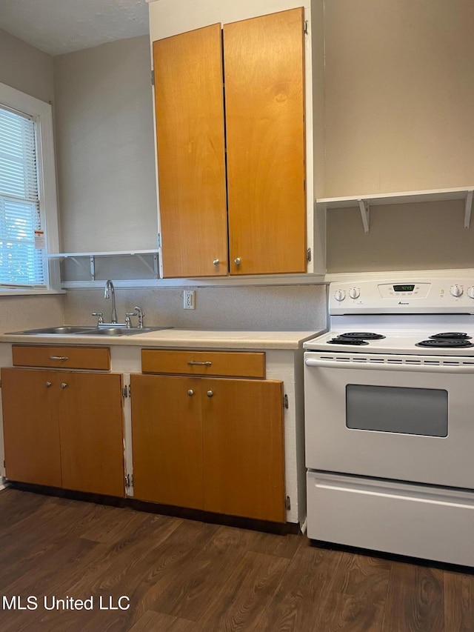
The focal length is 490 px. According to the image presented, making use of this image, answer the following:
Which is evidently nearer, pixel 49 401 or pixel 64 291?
pixel 49 401

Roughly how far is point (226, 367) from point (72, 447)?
98 centimetres

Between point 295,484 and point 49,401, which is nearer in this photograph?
point 295,484

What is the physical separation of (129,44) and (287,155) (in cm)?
142

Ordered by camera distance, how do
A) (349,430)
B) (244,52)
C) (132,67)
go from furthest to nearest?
(132,67) > (244,52) > (349,430)

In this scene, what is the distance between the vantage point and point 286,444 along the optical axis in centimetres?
213

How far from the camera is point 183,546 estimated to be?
210cm

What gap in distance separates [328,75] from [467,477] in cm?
200

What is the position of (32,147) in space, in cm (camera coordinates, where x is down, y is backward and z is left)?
(-106, -308, 129)

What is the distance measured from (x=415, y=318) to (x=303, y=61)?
1.29m

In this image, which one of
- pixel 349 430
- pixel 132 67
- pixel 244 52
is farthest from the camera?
pixel 132 67

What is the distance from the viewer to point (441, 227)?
2.37 metres

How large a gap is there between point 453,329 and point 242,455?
3.68 feet

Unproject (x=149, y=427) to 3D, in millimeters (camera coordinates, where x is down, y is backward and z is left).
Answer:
(534, -2357, 422)

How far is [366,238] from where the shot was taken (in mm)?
2500

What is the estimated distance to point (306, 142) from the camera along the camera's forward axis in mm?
2250

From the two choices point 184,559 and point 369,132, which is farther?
point 369,132

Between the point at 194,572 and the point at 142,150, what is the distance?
2.30m

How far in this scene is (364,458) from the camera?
193 centimetres

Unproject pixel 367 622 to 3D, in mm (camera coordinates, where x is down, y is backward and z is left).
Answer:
(996, -1593, -425)

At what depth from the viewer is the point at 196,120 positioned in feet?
7.93

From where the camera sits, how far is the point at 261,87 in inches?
90.0

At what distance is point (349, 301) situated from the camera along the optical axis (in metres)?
2.45
